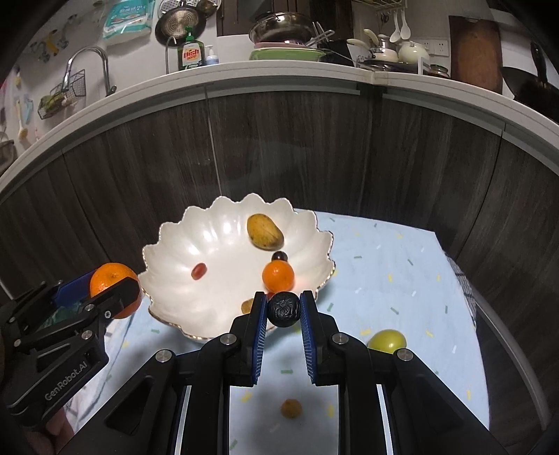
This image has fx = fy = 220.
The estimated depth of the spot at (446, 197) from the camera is 0.363 meters.
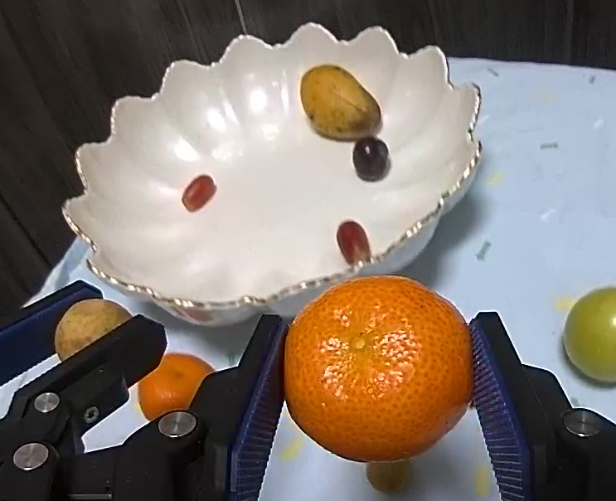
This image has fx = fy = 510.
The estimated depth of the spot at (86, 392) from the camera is 0.124 meters.
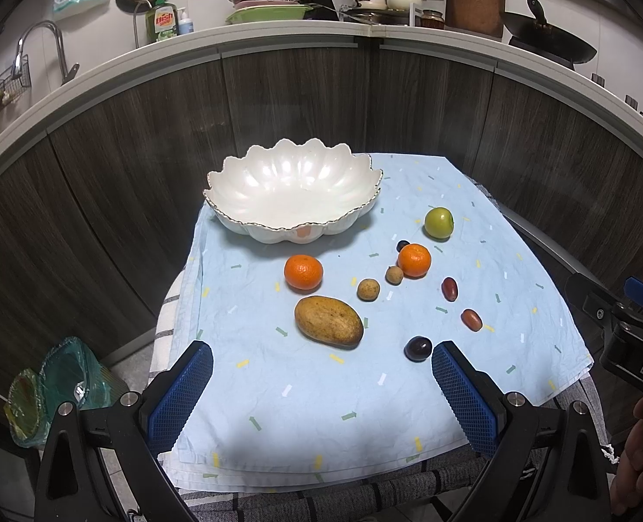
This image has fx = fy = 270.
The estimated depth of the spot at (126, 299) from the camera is 0.589 meters.
